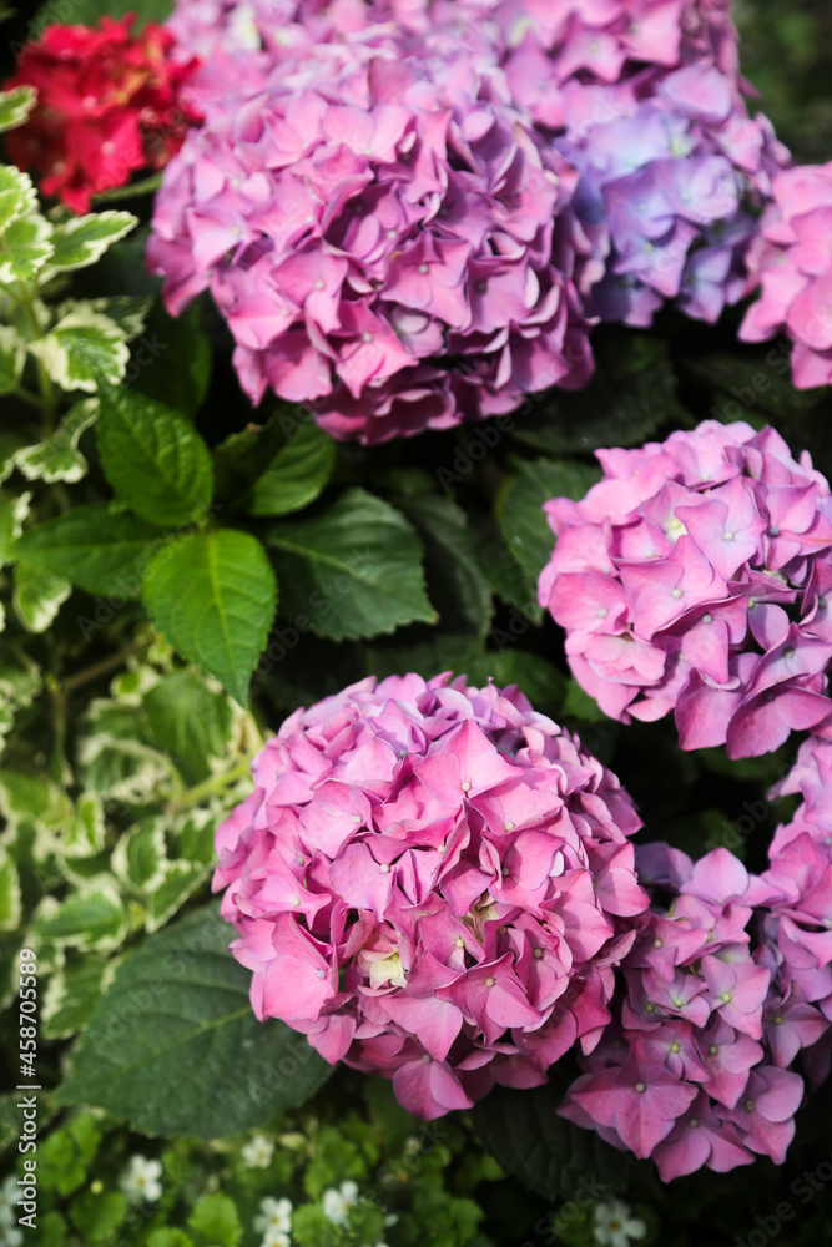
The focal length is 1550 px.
What is the distance between the camera and the serrated green leaf at (188, 1041)? I need it in inches. Leave out the unit.
Answer:
21.8
How broad is the serrated green leaf at (188, 1041)? I need it in inches. Leave out the unit.
Answer:
3.3
